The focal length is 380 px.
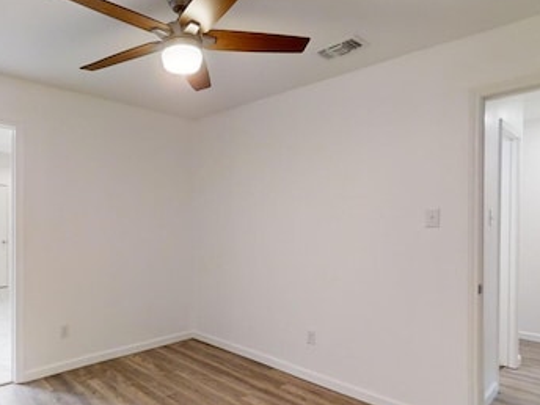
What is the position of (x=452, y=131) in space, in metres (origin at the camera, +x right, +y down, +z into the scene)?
(1.11, -0.44, 2.78)

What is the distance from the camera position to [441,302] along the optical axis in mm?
2759

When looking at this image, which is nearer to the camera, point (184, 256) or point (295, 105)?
point (295, 105)

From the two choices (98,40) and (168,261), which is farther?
(168,261)

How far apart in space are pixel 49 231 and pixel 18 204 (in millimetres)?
346

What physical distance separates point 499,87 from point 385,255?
4.03 feet

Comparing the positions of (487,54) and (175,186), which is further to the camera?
(175,186)

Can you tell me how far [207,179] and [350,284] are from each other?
1.91 m

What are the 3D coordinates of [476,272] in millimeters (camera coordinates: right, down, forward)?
(1215, 443, 2653)

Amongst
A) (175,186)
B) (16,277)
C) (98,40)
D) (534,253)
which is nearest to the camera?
(98,40)

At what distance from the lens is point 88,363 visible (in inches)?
126

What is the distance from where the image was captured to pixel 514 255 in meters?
4.07

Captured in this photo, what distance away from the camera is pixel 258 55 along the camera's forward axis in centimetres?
276

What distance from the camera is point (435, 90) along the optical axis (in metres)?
2.84

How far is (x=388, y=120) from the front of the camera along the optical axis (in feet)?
9.97

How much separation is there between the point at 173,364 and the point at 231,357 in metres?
0.61

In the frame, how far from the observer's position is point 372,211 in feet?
10.1

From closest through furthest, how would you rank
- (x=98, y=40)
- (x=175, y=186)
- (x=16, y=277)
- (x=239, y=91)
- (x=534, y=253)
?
(x=98, y=40) → (x=16, y=277) → (x=239, y=91) → (x=175, y=186) → (x=534, y=253)

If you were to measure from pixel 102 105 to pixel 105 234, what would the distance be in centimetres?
123

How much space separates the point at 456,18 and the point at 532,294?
12.4 ft

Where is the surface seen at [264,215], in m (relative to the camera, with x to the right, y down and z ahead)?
(-0.10, 0.14, 3.72)

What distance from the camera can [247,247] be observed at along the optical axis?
384 centimetres

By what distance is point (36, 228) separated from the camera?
9.55ft
